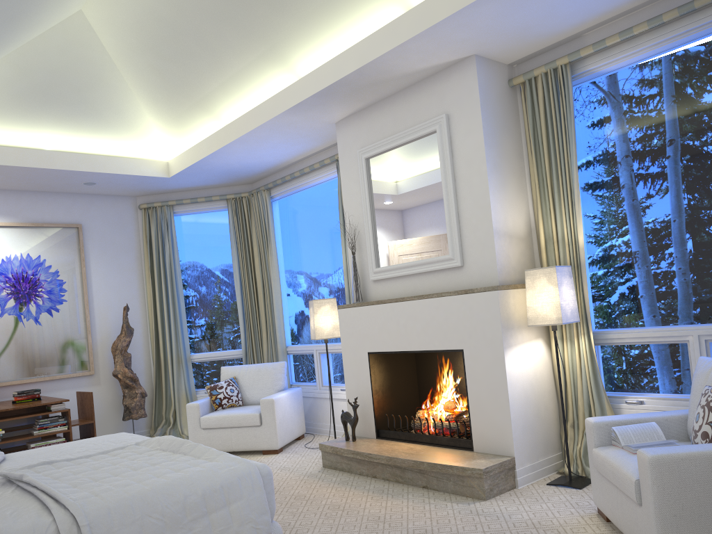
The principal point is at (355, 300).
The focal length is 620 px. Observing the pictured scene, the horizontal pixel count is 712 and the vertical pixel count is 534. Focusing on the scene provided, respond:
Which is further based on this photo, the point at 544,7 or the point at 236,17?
the point at 236,17

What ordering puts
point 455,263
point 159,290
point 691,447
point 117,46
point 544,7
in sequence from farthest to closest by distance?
point 159,290, point 117,46, point 455,263, point 544,7, point 691,447

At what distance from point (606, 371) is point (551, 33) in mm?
1929

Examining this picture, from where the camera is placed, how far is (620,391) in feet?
11.4

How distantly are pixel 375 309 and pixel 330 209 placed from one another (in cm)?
155

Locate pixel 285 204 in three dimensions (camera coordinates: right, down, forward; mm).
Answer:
(-689, -938, 6013)

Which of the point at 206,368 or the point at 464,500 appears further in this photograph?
the point at 206,368

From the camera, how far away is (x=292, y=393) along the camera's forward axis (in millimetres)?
5340

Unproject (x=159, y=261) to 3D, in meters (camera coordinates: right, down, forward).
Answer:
(-2.01, -0.39, 6.31)

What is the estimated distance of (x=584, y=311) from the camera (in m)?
3.51

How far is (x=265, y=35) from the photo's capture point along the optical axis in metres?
4.01

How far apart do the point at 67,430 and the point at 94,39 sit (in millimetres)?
3027

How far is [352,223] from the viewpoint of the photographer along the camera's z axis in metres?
4.54

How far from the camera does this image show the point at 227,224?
6398 mm

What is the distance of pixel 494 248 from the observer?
3.58 metres

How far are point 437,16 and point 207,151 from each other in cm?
260

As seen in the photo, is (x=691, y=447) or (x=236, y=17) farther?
(x=236, y=17)

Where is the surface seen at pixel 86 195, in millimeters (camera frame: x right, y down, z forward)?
(-2652, -1027, 6061)

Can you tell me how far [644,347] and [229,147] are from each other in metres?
3.40

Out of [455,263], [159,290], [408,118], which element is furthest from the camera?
[159,290]

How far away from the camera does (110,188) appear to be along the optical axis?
19.5 ft

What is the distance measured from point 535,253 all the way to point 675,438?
1421 millimetres

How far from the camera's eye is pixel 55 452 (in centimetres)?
300
